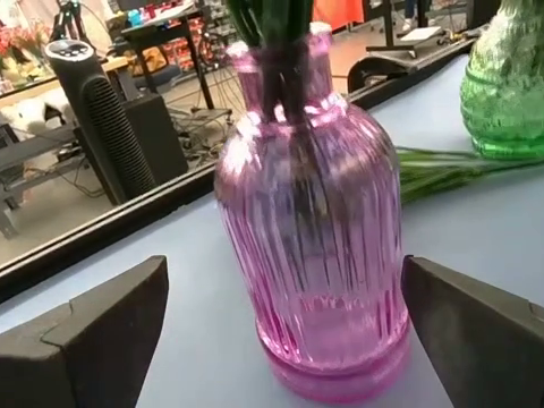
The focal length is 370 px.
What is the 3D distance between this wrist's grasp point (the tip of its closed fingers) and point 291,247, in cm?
0.7

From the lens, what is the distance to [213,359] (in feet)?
0.57

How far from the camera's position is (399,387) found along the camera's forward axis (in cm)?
14.4

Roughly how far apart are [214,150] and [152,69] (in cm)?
118.1

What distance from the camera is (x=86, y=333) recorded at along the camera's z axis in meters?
0.06

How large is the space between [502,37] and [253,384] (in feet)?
0.81

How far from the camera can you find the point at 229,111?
134.26 inches

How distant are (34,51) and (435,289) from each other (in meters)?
3.16

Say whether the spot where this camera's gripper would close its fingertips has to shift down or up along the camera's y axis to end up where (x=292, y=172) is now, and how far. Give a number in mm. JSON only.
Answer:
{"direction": "up", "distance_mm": 29}

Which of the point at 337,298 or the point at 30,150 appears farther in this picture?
the point at 30,150

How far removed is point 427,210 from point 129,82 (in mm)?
2796

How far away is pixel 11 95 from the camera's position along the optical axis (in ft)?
7.17

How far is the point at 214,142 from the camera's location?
3114 mm

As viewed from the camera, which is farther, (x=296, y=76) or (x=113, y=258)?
(x=113, y=258)

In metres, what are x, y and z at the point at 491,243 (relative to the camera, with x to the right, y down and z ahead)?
(0.114, 0.020, 0.196)

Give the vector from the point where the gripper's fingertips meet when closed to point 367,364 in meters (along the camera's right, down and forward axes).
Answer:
(0.030, 0.038, 0.024)

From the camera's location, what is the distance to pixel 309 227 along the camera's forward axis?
0.11m

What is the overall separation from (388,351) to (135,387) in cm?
9.3

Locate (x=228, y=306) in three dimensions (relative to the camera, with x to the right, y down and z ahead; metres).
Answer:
(-0.024, 0.056, 0.200)

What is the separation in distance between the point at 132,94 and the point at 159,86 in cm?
87.5

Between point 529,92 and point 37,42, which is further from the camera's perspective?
point 37,42

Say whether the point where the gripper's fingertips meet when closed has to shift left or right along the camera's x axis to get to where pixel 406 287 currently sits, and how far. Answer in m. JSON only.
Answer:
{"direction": "right", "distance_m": 0.034}

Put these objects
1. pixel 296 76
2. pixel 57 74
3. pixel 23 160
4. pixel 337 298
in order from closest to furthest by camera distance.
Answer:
pixel 296 76, pixel 337 298, pixel 57 74, pixel 23 160

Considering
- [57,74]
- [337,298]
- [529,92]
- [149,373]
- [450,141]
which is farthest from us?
[57,74]

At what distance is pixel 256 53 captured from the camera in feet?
0.32

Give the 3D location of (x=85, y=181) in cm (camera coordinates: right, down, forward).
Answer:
(-151.5, -18.0, 289.7)

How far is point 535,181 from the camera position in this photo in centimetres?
23.1
